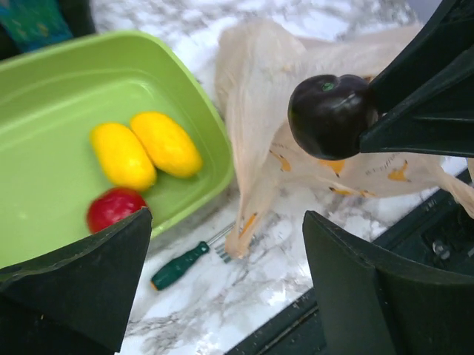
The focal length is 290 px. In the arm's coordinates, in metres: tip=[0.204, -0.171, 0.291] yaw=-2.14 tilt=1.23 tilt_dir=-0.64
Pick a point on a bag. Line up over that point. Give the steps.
Bag: pixel (259, 119)
Where the gripper would land: (197, 261)
Gap right in the image ≈ 0.048 m
Gap up in the image ≈ 0.128 m
Image right, in the arm's axes = (cos(yaw), sin(yaw)) = (cos(-2.14), sin(-2.14)) = (-0.539, -0.842)
Image up, in the arm's axes = (-sin(yaw), cos(yaw)) = (0.842, -0.539)
Move = gap right * image right + gap up * image up = 0.048 * (-0.539, -0.842) + 0.128 * (0.842, -0.539) = (0.082, -0.109) m
Goal = tip + move = (0.204, -0.171) + (0.082, -0.109) = (0.286, -0.280) m
Length of the move = sqrt(0.082^2 + (-0.109)^2) = 0.136 m
Lined up before the move (within 0.02 m)? 0.136 >= 0.02, so no
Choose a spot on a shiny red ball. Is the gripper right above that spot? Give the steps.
Shiny red ball: pixel (113, 209)
Where the gripper would land: (197, 261)
Gap right in the image ≈ -0.102 m
Gap up in the image ≈ 0.051 m
Image right, in the arm's axes = (cos(yaw), sin(yaw)) = (cos(-2.14), sin(-2.14)) = (-0.539, -0.842)
Image up, in the arm's axes = (-sin(yaw), cos(yaw)) = (0.842, -0.539)
Move = gap right * image right + gap up * image up = -0.102 * (-0.539, -0.842) + 0.051 * (0.842, -0.539) = (0.098, 0.058) m
Goal = tip + move = (0.204, -0.171) + (0.098, 0.058) = (0.302, -0.113) m
Length of the move = sqrt(0.098^2 + 0.058^2) = 0.114 m
Lined up (within 0.02 m)? 0.114 >= 0.02, so no
